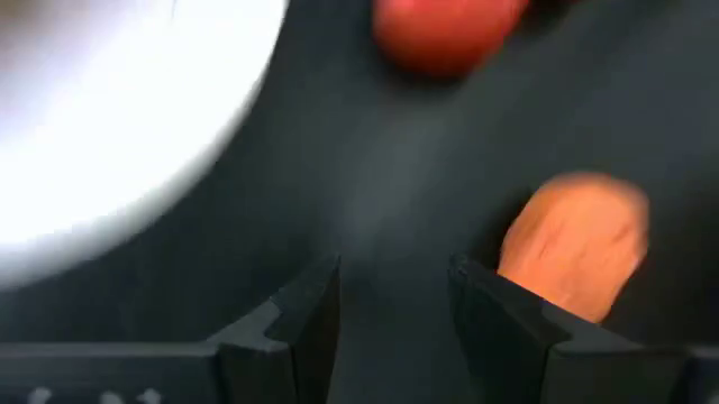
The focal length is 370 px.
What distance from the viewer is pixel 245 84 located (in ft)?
0.681

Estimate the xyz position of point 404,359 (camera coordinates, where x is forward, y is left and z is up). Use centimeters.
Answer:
(20.5, -2.4, -8.7)

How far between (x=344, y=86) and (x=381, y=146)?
0.138ft

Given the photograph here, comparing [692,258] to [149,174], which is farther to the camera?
[692,258]

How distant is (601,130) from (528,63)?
0.212 ft

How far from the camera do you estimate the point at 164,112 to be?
0.200m

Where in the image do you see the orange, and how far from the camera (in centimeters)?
(443,31), 18.1 centimeters

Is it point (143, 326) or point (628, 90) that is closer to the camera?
point (143, 326)

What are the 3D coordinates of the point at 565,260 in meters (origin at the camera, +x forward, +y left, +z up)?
(0.171, -0.096, -0.026)

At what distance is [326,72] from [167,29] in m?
0.092

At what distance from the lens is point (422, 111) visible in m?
0.221

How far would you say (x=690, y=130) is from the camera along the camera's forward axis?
0.794 ft

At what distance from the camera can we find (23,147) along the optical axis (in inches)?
7.46

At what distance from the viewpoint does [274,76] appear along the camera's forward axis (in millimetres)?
212

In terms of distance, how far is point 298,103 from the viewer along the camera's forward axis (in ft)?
0.697

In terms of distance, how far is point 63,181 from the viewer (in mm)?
190

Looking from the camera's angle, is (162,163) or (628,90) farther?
(628,90)

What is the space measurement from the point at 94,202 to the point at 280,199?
0.316ft
